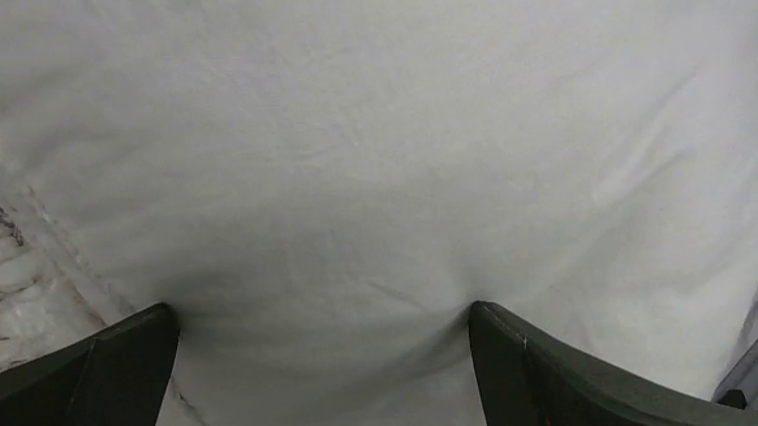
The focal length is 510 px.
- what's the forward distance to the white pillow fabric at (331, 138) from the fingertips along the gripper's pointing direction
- about 2.5 cm
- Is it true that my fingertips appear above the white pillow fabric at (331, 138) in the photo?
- no
